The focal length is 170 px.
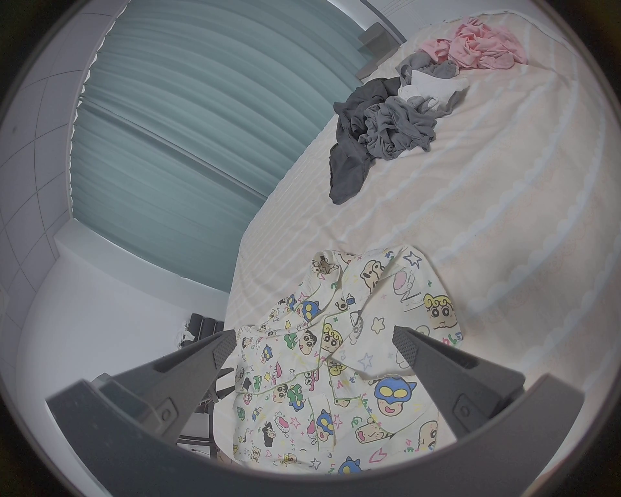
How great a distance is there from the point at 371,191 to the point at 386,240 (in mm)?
138

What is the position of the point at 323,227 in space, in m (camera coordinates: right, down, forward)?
(0.034, -0.054, 0.433)

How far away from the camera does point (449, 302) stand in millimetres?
146

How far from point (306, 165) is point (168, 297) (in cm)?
225.1

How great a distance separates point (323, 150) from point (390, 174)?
531 millimetres

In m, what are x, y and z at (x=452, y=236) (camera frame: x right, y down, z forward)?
(0.182, -0.016, 0.175)

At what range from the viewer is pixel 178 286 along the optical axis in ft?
6.04

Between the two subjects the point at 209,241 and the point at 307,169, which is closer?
the point at 307,169

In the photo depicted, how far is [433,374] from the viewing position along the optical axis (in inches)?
2.03

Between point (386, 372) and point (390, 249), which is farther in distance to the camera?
point (390, 249)

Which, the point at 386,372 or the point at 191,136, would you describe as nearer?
the point at 386,372

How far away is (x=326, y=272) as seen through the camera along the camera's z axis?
312mm

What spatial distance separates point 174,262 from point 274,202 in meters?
1.76

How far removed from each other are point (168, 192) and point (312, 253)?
1.71 m

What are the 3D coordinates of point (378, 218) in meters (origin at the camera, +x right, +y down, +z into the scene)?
(0.126, -0.055, 0.291)

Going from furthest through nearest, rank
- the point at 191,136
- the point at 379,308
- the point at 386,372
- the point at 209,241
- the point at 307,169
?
the point at 209,241 → the point at 191,136 → the point at 307,169 → the point at 379,308 → the point at 386,372

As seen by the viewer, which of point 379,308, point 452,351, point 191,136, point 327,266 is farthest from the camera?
point 191,136

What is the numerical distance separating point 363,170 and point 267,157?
1.19 metres

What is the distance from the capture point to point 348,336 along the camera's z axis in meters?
0.23

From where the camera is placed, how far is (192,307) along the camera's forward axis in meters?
1.85

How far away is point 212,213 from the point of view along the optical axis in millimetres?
1524

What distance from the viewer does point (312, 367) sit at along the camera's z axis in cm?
25.3

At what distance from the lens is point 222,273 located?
2.08 metres
